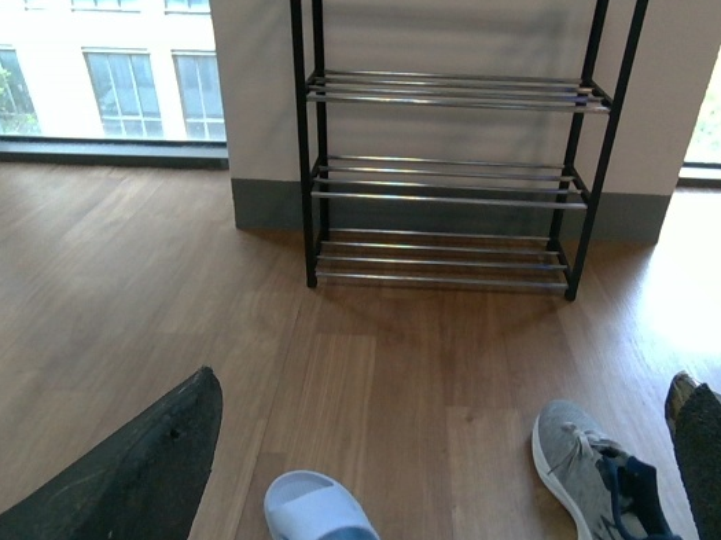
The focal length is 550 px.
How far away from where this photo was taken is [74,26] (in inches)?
67.91

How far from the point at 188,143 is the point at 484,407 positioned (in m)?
1.276

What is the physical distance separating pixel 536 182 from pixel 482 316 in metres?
0.404

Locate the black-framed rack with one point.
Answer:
(462, 120)

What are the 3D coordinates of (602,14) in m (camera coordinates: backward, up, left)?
(-0.936, 0.449, -0.425)

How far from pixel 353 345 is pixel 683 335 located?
0.558m

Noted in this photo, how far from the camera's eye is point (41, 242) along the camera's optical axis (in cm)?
117.9

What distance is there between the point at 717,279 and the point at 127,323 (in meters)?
1.105

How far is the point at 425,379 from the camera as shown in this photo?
31.92 inches

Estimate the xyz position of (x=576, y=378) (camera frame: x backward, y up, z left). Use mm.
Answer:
(-809, -164, -326)

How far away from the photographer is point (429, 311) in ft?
3.131

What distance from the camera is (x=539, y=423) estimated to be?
70.4 cm

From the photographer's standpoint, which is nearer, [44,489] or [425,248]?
[44,489]

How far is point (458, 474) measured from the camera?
26.69 inches

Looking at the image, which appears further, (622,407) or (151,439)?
(622,407)

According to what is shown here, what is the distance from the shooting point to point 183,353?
86.1cm

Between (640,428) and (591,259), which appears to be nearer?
(640,428)

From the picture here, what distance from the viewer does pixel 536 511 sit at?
63.1 cm
